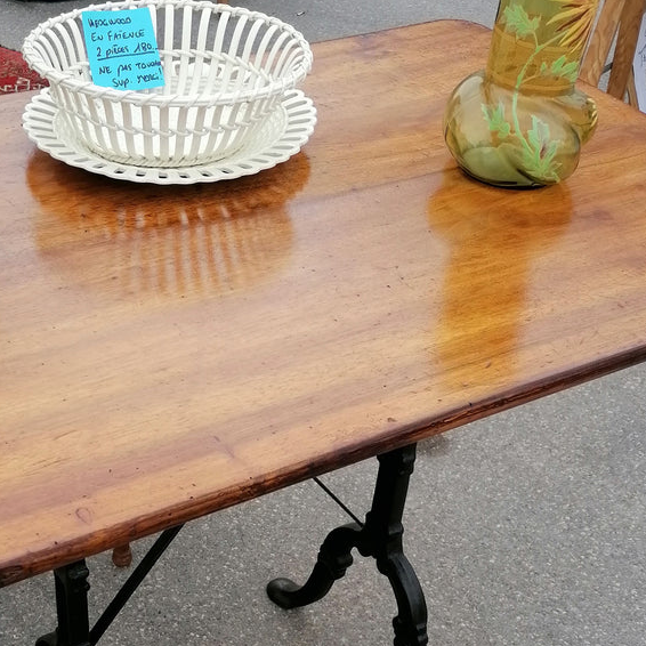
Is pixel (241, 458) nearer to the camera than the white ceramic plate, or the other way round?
pixel (241, 458)
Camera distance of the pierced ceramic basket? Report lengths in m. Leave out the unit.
1.54
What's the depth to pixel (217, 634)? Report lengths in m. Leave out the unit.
1.84
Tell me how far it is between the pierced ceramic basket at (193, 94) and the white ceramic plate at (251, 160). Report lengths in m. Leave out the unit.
0.14
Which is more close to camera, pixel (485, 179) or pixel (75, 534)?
pixel (75, 534)
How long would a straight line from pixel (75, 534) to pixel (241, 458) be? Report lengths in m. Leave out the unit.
0.15
